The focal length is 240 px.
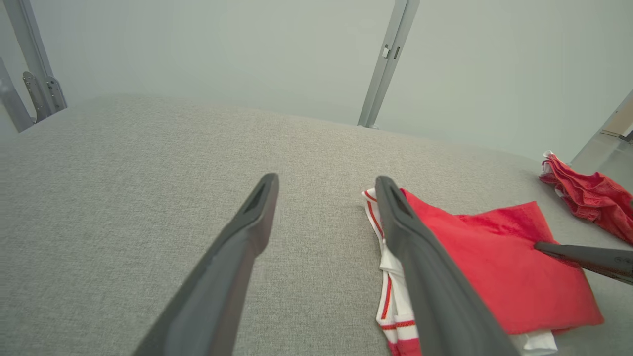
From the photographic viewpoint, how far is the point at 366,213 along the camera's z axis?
0.277 metres

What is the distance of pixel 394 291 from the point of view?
21.1 cm

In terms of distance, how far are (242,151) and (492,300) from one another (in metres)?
0.314

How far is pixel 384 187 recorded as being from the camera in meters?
0.097

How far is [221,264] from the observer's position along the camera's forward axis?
64 millimetres

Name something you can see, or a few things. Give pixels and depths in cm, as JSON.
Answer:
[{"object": "garment", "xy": [494, 267], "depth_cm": 23.0}]

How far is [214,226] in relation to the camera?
22.7cm

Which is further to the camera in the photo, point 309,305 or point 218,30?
point 218,30

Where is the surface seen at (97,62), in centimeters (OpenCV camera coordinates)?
(-60.6, -30.0, 63.1)

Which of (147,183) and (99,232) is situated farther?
(147,183)

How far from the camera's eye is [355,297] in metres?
0.205

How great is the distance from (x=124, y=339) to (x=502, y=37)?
0.997 meters

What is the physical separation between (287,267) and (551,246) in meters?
0.289

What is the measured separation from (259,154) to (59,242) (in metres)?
0.210

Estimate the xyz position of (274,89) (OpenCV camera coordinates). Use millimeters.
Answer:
(-127, -243, 717)

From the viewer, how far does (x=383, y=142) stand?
44.2 cm

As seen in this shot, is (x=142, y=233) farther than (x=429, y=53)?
No

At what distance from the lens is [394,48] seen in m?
0.682
